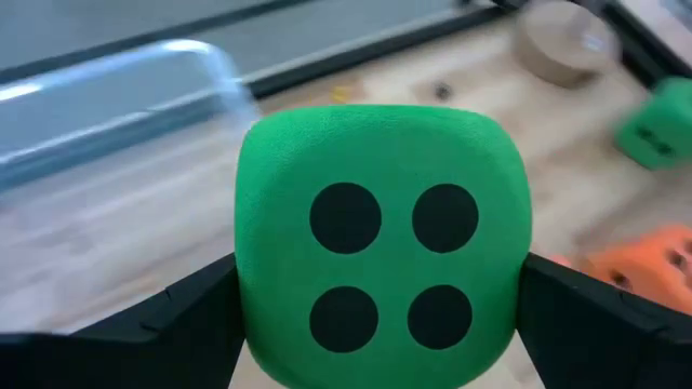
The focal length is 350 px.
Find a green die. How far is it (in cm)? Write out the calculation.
Position in the image: (383, 203)
Endpoints: (236, 247), (528, 247)
Apparent span = 528 - 236 = 292 px
Physical span: about 7.1 cm
Distance from the camera = focal length * physical span / apparent span = 350 * 7.1 / 292 = 8.5 cm
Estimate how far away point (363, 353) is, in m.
0.09
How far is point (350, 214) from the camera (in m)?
0.08
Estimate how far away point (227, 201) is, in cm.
36.8
